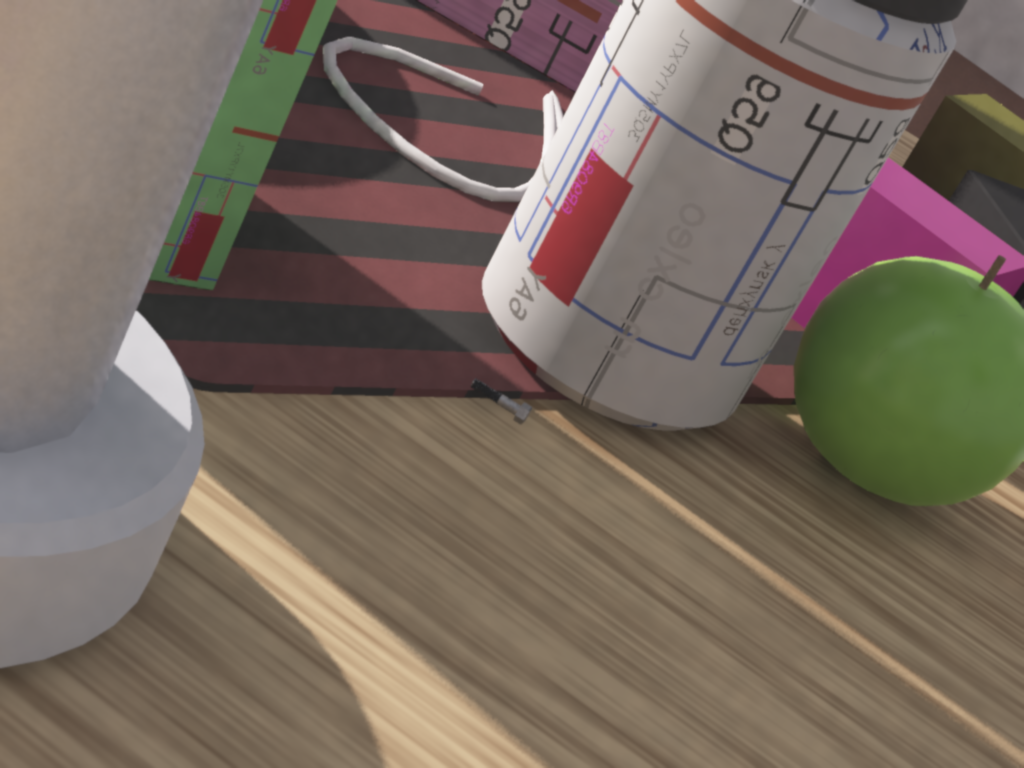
1. When you look at this picture and think about how far things are from the camera, which would you say is nearer, the surface at (887, 664) or the surface at (512, 701)?
surface at (512, 701)
2. Distance of the bolt at (503, 401) from the lens? Use millimeters. Just the number.
504
3. Is the surface at (627, 172) more distant from the camera than 1200 millimeters?
No.
4. Find the distance between the surface at (84, 402) and the camera. Use millimeters. Just the number.
359
5. Camera-wise, the surface at (108, 537) or the surface at (438, 260), which is closer?
surface at (108, 537)
6. What distance separates the surface at (884, 339) from the camera? Use millimeters. Just the number.
530
7. Tell me the distance between the surface at (627, 172) and the surface at (108, 537). Use millimeters. Just the number.
195
8. Checking: how far is the surface at (438, 260) from the surface at (512, 701)? Use millimeters. Just the number.
179
